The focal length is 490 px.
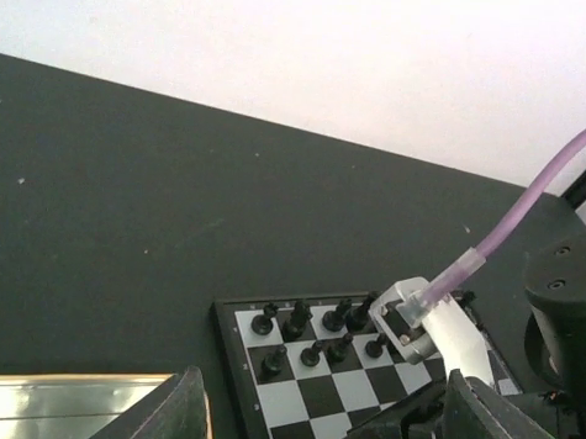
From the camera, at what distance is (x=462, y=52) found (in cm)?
65.1

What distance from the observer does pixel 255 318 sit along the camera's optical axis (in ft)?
1.242

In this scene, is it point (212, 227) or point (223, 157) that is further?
point (223, 157)

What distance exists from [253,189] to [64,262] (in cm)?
21.1

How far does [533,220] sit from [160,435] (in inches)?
30.89

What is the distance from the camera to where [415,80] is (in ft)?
2.203

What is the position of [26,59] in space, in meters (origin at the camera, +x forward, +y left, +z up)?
(0.575, 0.304, 0.182)

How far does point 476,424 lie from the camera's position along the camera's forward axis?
0.072 metres

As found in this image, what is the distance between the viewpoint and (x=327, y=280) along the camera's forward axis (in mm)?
471

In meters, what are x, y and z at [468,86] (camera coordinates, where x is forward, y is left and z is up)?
(0.694, -0.255, 0.193)

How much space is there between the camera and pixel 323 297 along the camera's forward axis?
43.1 cm

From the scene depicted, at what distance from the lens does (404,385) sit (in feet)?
1.284

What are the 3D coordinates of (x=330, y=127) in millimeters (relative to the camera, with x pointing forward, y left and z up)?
(707, -55, 133)

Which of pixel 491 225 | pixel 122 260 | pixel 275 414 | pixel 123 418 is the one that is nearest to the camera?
pixel 123 418

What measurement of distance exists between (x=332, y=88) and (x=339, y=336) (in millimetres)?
377

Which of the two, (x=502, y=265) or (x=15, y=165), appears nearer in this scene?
(x=15, y=165)

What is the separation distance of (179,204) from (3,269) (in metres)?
0.160

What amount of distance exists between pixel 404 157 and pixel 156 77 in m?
0.362

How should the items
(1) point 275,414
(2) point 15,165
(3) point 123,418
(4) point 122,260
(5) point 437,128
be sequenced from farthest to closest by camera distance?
(5) point 437,128
(2) point 15,165
(4) point 122,260
(1) point 275,414
(3) point 123,418

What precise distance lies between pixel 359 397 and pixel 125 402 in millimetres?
171

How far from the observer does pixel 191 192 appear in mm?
491

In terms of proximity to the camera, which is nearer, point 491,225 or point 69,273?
point 69,273

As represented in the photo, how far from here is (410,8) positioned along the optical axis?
0.598 m
